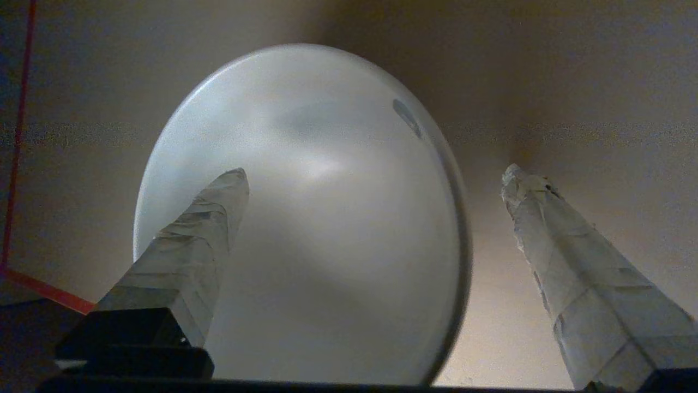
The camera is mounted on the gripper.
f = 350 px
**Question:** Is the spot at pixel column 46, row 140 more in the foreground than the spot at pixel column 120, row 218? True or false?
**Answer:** False

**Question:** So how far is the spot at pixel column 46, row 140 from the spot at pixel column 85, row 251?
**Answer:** 9.7 cm

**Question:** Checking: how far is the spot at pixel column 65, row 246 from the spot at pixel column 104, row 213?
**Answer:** 5.2 cm

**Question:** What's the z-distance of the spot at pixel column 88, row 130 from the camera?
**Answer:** 23.9 cm

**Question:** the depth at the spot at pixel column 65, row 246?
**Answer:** 24.7 cm

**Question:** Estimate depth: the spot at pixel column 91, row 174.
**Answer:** 23.5 cm

